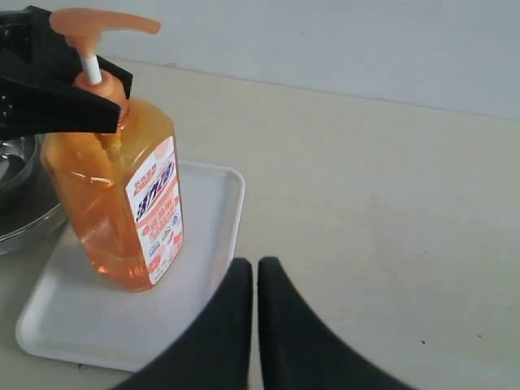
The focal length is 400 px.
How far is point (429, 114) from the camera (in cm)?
66.8
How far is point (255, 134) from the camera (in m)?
0.61
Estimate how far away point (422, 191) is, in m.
0.56
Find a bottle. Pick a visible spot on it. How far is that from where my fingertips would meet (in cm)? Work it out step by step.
Where the fingertips would meet: at (256, 285), depth ≈ 12.0 cm
Bottle: at (114, 187), depth ≈ 28.1 cm
Ahead = object depth - fingertip depth = 28.1 - 12.0 = 16.1 cm
Right of the fingertips ≈ -10.0 cm
Down from the fingertips ≈ -2.6 cm
Straight-line distance = √(ahead² + right² + down²) = √(16.1² + (-10.0)² + (-2.6)²) = 19.1 cm
